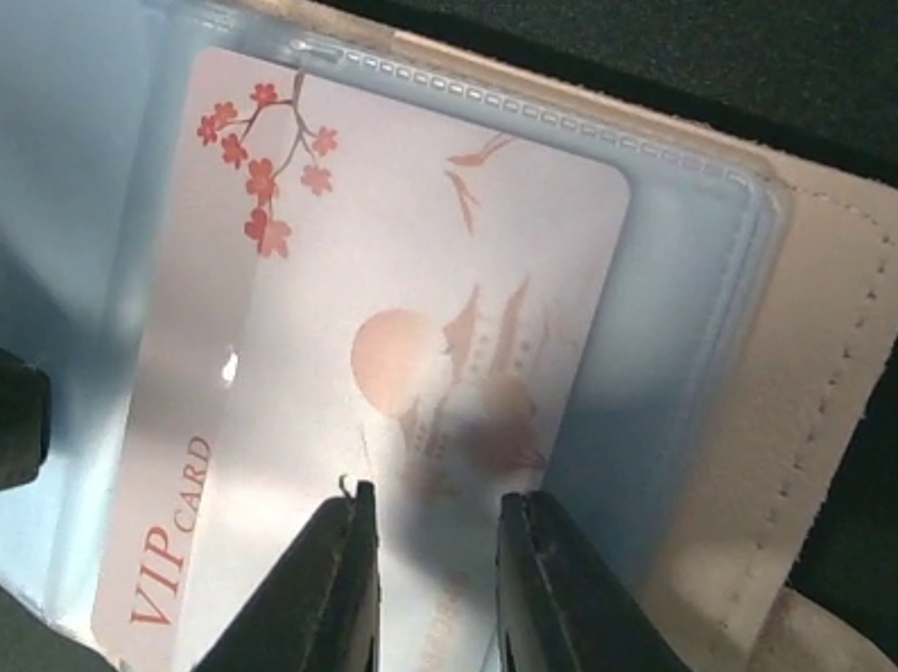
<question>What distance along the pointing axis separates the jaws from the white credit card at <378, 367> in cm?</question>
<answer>1.4cm</answer>
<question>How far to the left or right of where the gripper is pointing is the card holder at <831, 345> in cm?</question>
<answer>right by 3.6cm</answer>
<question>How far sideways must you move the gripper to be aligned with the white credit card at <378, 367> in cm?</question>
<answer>left by 0.7cm</answer>
